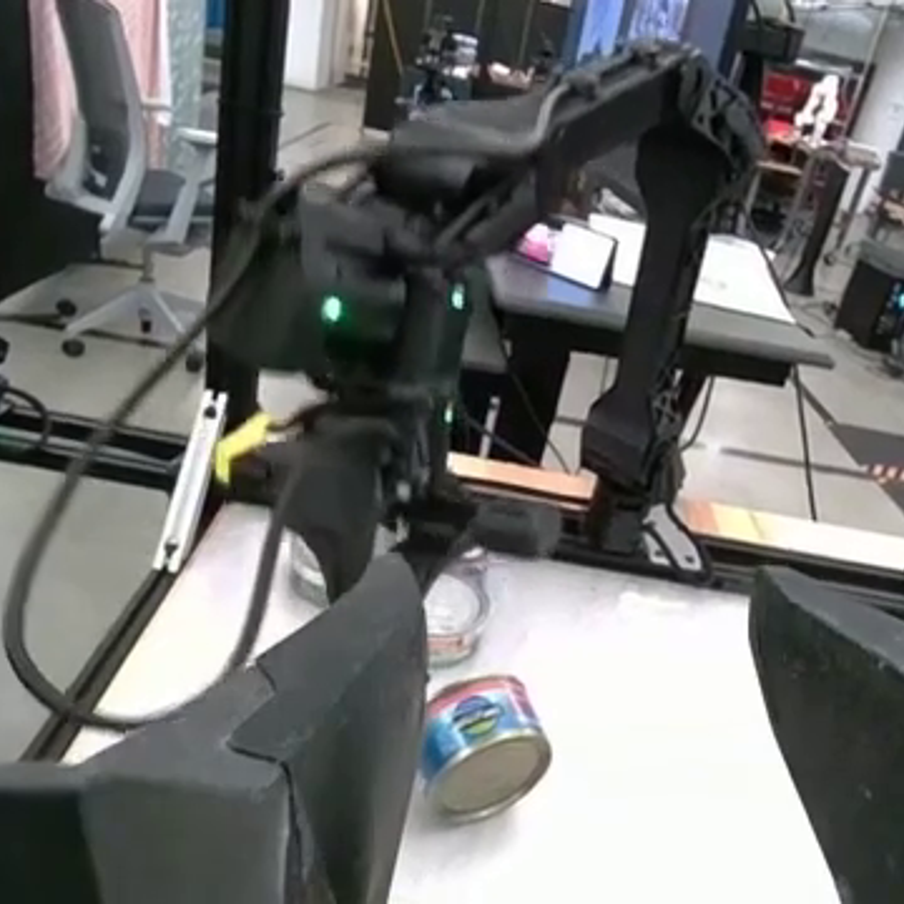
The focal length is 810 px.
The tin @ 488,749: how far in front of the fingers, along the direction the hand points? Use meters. The tin @ 488,749 is 0.27 meters ahead.
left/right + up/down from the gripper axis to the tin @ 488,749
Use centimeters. Shift 3 centimeters left and 25 centimeters down.
